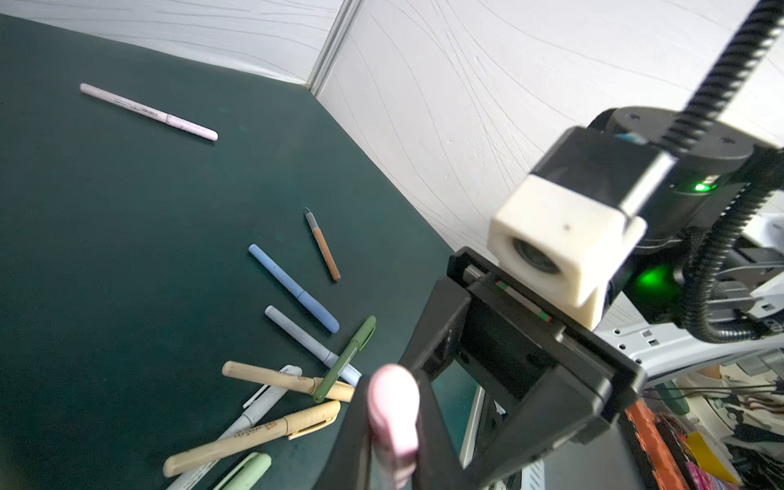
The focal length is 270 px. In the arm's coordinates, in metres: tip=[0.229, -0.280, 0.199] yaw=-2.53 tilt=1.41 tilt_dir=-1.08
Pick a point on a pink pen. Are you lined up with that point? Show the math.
Pink pen: at (393, 390)
Going straight down, the gripper lands at: (384, 394)
Gap right in the image: about -0.011 m (measured parallel to the ground, though from here the point appears right of the landing spot)
Gap up in the image: about -0.009 m
Image right, in the arm's axes = (cos(yaw), sin(yaw)) = (cos(-2.53), sin(-2.53)) = (-0.819, -0.574)
Image up, in the arm's axes = (-sin(yaw), cos(yaw)) = (0.574, -0.819)
Move = gap right * image right + gap up * image up = -0.011 * (-0.819, -0.574) + (-0.009) * (0.574, -0.819) = (0.004, 0.014) m
Goal = tip + move = (0.229, -0.280) + (0.004, 0.014) = (0.233, -0.266) m
Length of the move = sqrt(0.004^2 + 0.014^2) = 0.015 m
Lined up (within 0.02 m)? 0.015 < 0.02, so yes
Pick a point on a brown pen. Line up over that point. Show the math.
Brown pen: at (308, 215)
Going straight down, the gripper lands at: (384, 394)
Gap right in the image: about -0.011 m
Gap up in the image: about 0.305 m
Image right, in the arm's axes = (cos(yaw), sin(yaw)) = (cos(-2.53), sin(-2.53)) = (-0.819, -0.574)
Image up, in the arm's axes = (-sin(yaw), cos(yaw)) = (0.574, -0.819)
Move = gap right * image right + gap up * image up = -0.011 * (-0.819, -0.574) + 0.305 * (0.574, -0.819) = (0.184, -0.243) m
Goal = tip + move = (0.229, -0.280) + (0.184, -0.243) = (0.413, -0.523) m
Length of the move = sqrt(0.184^2 + (-0.243)^2) = 0.305 m
Already lined up (within 0.02 m)? 0.305 >= 0.02, so no
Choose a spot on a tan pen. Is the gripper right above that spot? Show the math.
Tan pen: at (303, 422)
Going straight down, the gripper lands at: (384, 394)
Gap right in the image: about 0.041 m (measured parallel to the ground, though from here the point appears left of the landing spot)
Gap up in the image: about 0.051 m (measured parallel to the ground, though from here the point appears below the landing spot)
Image right, in the arm's axes = (cos(yaw), sin(yaw)) = (cos(-2.53), sin(-2.53)) = (-0.819, -0.574)
Image up, in the arm's axes = (-sin(yaw), cos(yaw)) = (0.574, -0.819)
Move = gap right * image right + gap up * image up = 0.041 * (-0.819, -0.574) + 0.051 * (0.574, -0.819) = (-0.004, -0.065) m
Goal = tip + move = (0.229, -0.280) + (-0.004, -0.065) = (0.225, -0.345) m
Length of the move = sqrt((-0.004)^2 + (-0.065)^2) = 0.065 m
Lined up (within 0.02 m)? 0.065 >= 0.02, so no
